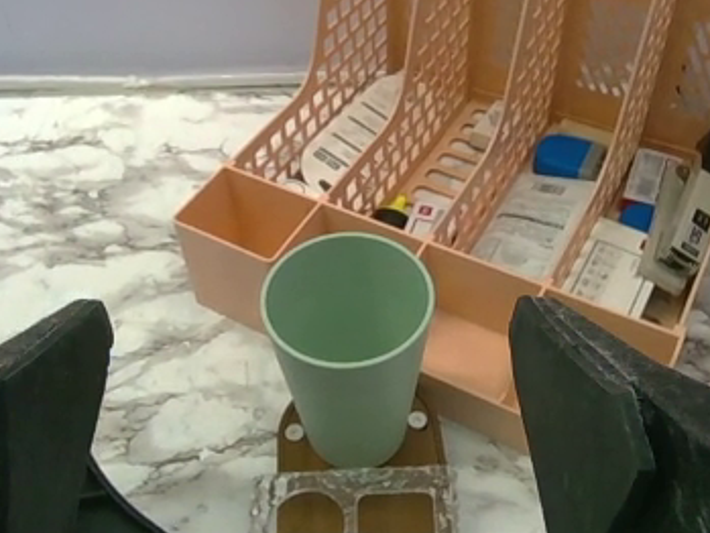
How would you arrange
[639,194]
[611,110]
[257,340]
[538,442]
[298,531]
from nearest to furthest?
[538,442], [298,531], [257,340], [639,194], [611,110]

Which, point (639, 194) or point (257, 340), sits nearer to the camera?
point (257, 340)

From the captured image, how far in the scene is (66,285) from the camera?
0.62m

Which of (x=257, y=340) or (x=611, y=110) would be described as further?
(x=611, y=110)

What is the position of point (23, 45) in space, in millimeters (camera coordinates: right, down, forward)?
(-338, -225, 795)

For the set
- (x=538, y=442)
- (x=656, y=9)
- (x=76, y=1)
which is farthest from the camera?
(x=76, y=1)

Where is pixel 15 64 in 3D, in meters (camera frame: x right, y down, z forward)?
(-0.353, -0.210, 0.812)

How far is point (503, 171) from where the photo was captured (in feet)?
2.07

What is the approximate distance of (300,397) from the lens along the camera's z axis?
0.43m

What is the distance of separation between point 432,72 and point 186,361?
0.30 meters

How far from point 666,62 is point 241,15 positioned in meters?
0.39

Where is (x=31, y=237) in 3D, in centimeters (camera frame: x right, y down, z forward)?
(-26.9, -2.5, 66.1)

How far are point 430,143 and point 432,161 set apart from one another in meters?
0.02

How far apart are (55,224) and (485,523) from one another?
420mm

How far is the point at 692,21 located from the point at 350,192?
0.29 meters

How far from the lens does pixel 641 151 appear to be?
2.190 ft

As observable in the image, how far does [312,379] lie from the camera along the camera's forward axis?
0.40 m

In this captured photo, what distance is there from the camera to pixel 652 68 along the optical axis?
587 mm

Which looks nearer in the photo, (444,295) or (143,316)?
(444,295)

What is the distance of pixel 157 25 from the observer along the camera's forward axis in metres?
0.78

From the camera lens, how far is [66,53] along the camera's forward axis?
2.633ft

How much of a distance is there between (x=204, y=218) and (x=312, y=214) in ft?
0.28

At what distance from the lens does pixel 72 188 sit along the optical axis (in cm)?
69.8
